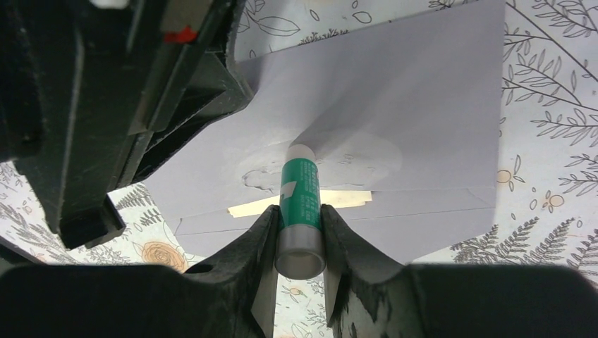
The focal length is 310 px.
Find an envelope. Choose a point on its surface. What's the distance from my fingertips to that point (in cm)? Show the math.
Where the fingertips would meet: pixel (300, 209), depth ~ 14.9 cm
Envelope: pixel (381, 94), depth ~ 15.5 cm
Ahead = object depth - fingertip depth = 15.5 - 14.9 = 0.6 cm
Right of the fingertips ~ 4.1 cm
Down from the fingertips ~ -5.8 cm
Distance = sqrt(ahead**2 + right**2 + down**2) = sqrt(0.6**2 + 4.1**2 + (-5.8)**2) = 7.1 cm
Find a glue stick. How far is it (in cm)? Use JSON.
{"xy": [300, 263], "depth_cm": 11.5}
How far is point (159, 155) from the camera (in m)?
0.123
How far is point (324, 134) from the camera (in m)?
0.171
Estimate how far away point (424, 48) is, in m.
0.141
